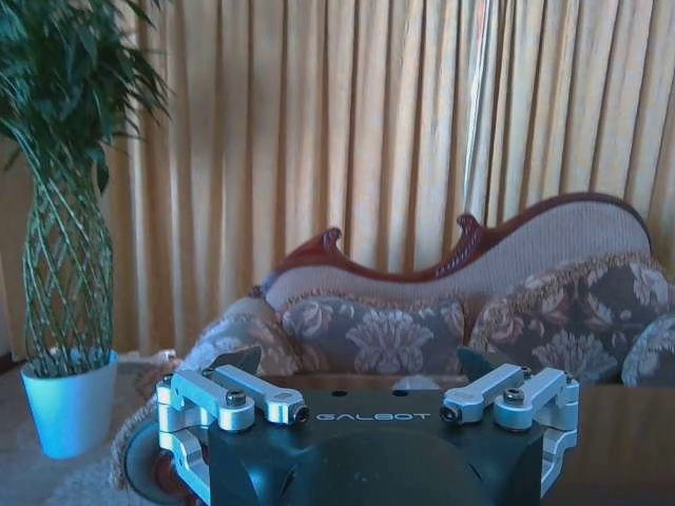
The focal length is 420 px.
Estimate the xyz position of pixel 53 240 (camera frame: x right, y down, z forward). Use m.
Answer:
(-1.051, -0.065, 1.515)

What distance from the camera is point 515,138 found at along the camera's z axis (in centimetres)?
221.1

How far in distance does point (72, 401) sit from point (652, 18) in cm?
321.1

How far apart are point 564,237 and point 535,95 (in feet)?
3.075

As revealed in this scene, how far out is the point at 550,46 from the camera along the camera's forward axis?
7.006 feet

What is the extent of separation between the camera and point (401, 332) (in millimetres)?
1494

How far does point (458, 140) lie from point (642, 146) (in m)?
1.014

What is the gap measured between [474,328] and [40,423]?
1.685m

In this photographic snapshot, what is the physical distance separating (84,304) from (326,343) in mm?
964

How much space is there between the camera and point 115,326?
2.300 meters

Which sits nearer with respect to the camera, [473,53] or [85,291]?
[85,291]

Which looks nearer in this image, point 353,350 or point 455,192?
point 353,350

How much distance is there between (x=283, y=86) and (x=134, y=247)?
1.165 metres

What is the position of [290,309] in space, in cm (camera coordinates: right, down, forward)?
(-17.5, 18.3, 149.8)

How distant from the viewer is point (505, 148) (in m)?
2.219

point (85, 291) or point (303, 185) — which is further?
point (303, 185)

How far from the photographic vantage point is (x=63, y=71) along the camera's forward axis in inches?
54.61

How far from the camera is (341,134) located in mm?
2165

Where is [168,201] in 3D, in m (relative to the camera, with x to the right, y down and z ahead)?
(-0.911, -0.302, 2.206)

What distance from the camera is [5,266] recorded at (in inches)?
87.09

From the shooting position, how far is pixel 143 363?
2.336 metres
